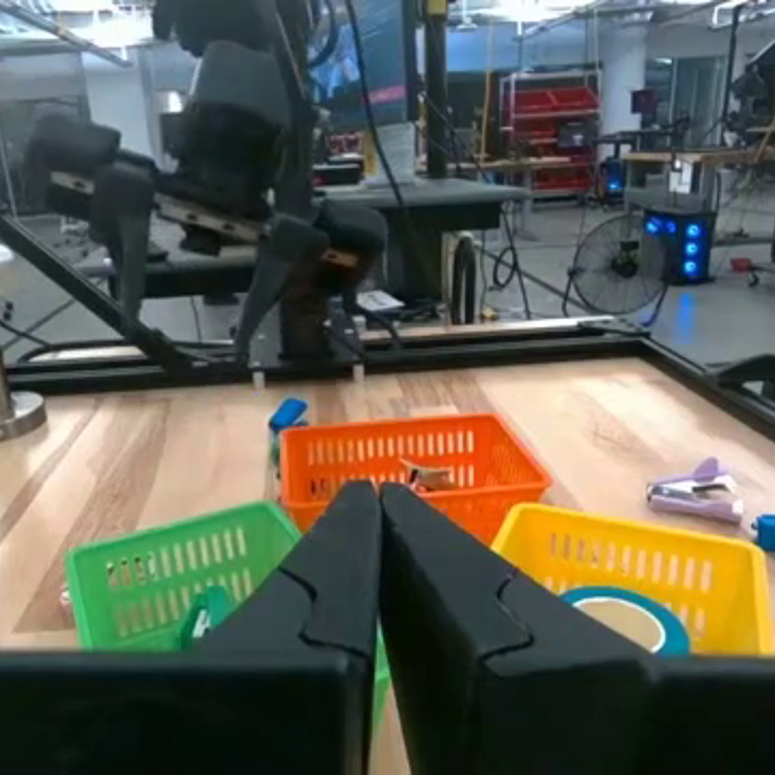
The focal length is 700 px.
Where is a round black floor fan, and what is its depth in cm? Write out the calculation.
Location: (618, 283)
Opposite edges: (575, 260), (663, 272)
Size in pixels = √((663 − 575)² + (272 − 260)²) = 89 px
Actual size ≈ 44.2 cm
Depth = focal length × actual size ÷ size in pixels = 700 × 44.2 ÷ 89 = 347.6 cm
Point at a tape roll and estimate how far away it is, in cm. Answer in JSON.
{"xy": [623, 610], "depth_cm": 33.1}
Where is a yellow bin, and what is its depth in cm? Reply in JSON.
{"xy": [694, 571], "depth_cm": 32.9}
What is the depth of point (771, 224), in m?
4.034
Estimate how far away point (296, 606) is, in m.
0.066
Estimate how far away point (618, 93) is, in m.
4.052
